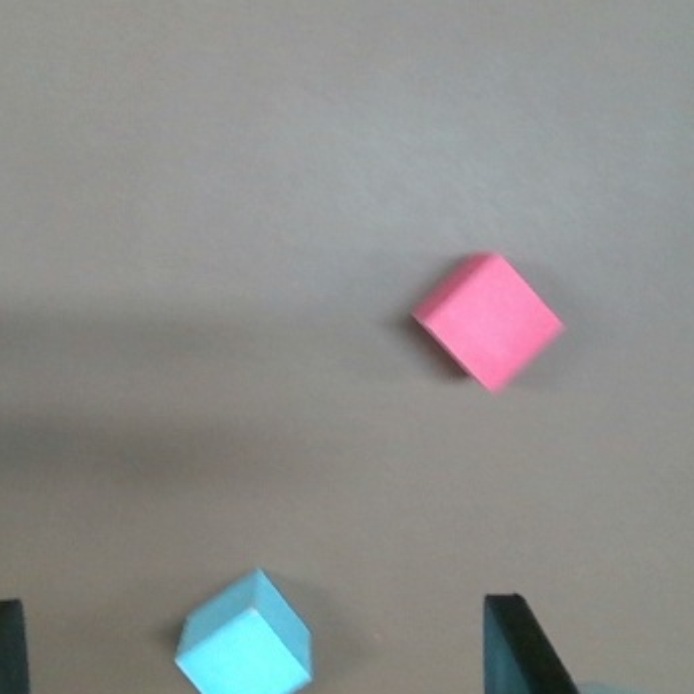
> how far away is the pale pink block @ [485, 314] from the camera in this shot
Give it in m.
About 0.459 meters.
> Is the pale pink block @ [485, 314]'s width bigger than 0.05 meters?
Yes.
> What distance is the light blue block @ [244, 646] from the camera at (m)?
About 0.478 meters.
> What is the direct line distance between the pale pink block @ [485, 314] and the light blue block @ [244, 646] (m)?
About 0.251 meters.
